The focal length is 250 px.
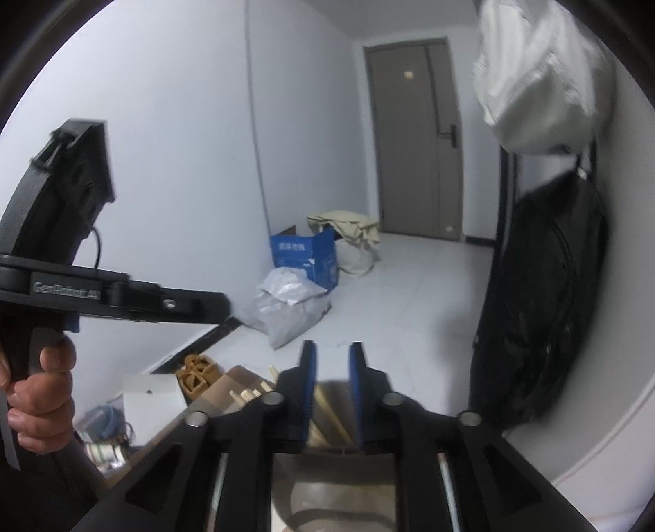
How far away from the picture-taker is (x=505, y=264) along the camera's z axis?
0.382 meters

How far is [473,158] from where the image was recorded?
1.763 meters

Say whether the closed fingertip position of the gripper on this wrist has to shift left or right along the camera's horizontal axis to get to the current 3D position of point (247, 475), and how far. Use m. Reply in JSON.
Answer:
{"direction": "left", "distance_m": 0.022}

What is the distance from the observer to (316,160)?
1.629 m

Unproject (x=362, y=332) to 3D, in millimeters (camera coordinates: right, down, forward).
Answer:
(136, 227, 1167)

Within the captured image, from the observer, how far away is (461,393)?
76.8 cm

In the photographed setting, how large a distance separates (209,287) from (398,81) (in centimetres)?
236.0

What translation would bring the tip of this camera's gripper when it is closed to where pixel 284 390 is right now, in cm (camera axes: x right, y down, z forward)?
(-1.9, 0.3, -4.3)

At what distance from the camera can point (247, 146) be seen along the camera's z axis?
1117mm

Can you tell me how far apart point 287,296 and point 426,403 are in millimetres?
801

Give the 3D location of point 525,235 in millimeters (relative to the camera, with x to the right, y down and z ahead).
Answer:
(288, -73, 293)

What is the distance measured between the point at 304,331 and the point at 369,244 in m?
0.764

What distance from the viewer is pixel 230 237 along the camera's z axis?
1.168m

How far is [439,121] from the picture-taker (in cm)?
176.5

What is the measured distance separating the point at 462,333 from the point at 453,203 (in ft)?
4.904

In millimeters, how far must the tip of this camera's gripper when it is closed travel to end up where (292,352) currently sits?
1002

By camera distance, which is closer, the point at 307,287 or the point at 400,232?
the point at 307,287

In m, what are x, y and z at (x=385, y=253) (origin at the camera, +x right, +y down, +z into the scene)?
(0.426, -0.244, 2.004)

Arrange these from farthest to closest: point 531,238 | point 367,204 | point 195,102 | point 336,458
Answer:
point 367,204, point 195,102, point 531,238, point 336,458

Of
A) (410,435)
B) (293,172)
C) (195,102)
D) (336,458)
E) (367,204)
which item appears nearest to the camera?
(410,435)

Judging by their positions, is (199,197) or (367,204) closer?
(199,197)

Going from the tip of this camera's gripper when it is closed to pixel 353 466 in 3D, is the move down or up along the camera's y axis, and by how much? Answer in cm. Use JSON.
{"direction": "down", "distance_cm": 9.5}

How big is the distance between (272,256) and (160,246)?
2.218 ft

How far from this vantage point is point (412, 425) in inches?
2.55

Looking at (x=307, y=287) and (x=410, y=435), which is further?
(x=307, y=287)

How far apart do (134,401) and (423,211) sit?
257.7 cm

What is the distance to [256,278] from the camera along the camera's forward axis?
4.468 ft
